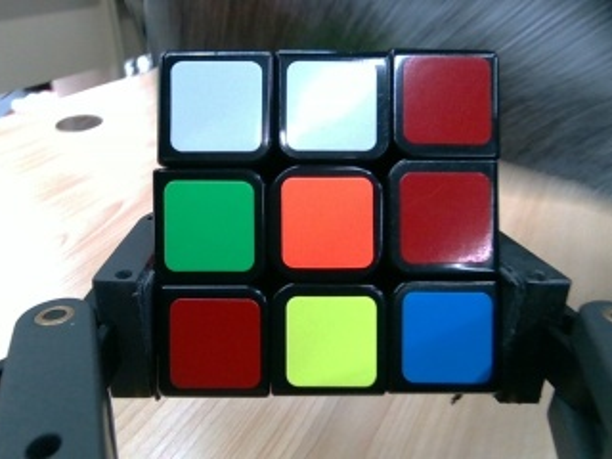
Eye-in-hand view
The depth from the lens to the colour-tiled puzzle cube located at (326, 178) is 7.6cm.
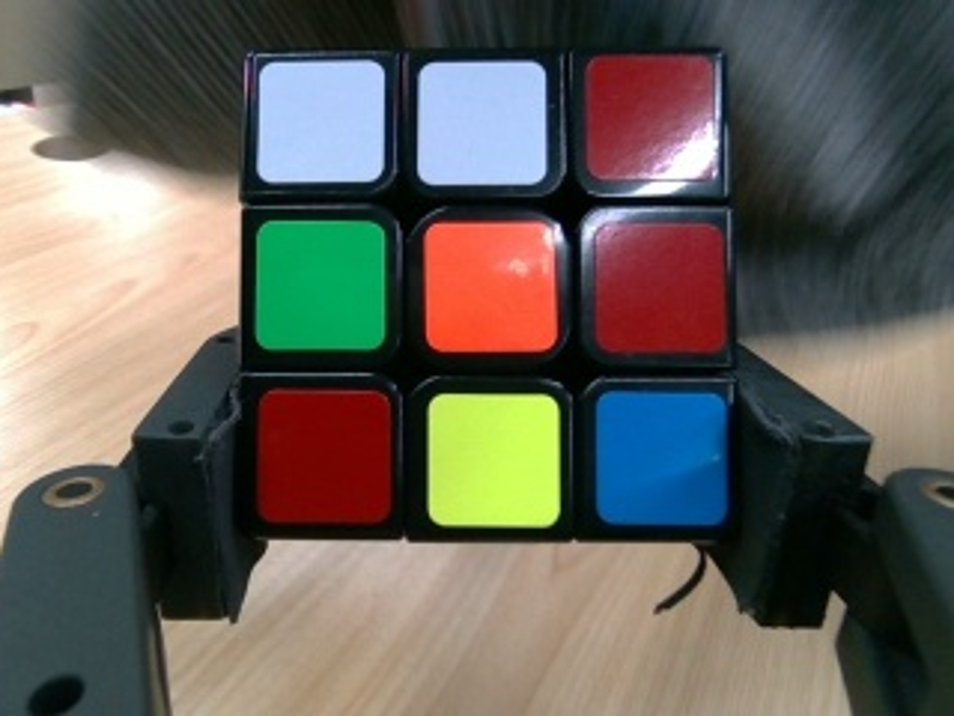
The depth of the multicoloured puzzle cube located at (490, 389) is 8.3cm.
